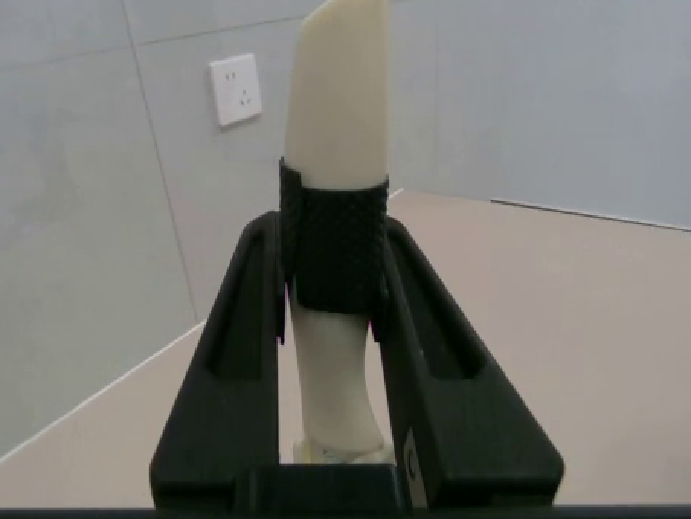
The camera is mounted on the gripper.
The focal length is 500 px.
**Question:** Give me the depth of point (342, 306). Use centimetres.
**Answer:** 9.5 cm

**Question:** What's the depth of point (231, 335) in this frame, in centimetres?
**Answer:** 8.4 cm

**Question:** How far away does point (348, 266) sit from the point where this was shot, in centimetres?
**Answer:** 9.2 cm

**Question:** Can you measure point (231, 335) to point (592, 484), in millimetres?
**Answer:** 509 mm

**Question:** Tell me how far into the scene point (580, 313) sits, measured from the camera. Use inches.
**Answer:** 29.2 in

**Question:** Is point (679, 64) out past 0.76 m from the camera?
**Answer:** yes

